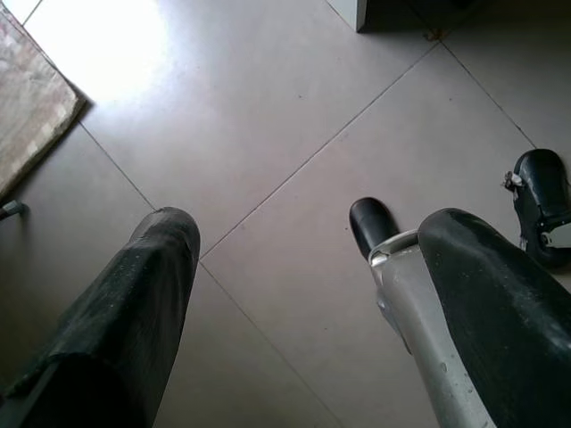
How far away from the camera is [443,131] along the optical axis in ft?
1.981

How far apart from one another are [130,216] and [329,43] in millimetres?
500

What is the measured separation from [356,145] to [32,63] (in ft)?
2.151

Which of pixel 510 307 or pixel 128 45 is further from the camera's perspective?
pixel 128 45

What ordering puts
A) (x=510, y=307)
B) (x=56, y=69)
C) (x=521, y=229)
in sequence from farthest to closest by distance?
1. (x=56, y=69)
2. (x=521, y=229)
3. (x=510, y=307)

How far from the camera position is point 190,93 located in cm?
66.9

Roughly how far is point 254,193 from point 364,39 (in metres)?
0.325

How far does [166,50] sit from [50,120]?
280 millimetres

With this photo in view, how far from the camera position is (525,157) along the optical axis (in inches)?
22.80

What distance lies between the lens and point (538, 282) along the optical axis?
63 millimetres

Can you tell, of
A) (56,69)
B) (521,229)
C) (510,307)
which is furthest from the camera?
(56,69)

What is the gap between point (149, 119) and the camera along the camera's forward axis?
2.260ft

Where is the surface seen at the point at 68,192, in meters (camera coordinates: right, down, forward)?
(-0.456, -0.043, 0.742)

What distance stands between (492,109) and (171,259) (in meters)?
0.648

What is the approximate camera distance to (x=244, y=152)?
0.667 meters

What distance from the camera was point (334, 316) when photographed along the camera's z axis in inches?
26.53

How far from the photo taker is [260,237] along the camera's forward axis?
0.683 meters

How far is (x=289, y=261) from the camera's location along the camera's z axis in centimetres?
67.8

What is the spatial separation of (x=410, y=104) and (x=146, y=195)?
518mm

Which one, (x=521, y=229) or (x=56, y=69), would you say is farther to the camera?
(x=56, y=69)

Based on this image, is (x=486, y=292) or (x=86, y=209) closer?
(x=486, y=292)

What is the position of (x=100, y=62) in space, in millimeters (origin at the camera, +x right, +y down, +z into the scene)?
(-363, -289, 691)

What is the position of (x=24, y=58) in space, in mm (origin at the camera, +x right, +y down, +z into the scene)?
(-525, -308, 715)
